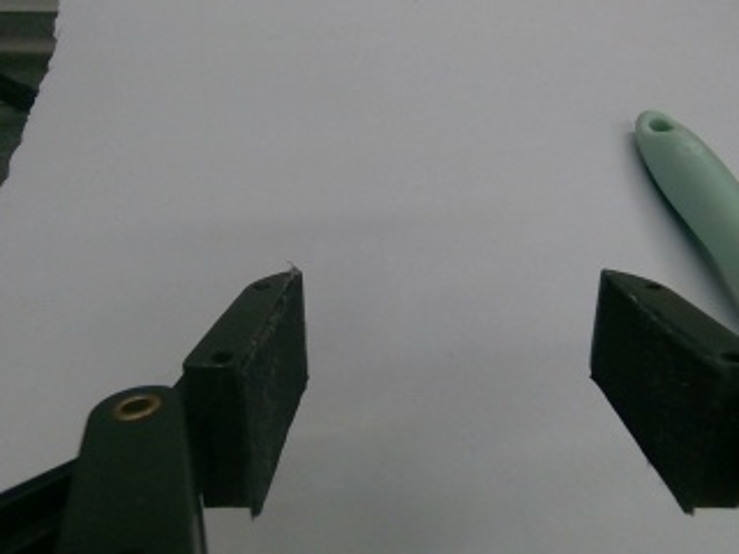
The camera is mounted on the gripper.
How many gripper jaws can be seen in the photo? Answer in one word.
Two
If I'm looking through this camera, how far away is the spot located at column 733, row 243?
6.9 inches
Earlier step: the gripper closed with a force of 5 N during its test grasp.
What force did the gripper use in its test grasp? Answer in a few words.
A force of 5 N.
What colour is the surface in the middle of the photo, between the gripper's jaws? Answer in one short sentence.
The surface is white, looking greyish in the dim light.
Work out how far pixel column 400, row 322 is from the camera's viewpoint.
6.6 inches
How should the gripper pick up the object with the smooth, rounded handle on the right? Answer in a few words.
Grip gently across the handle.
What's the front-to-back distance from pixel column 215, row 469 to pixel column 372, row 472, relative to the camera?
2.6 inches
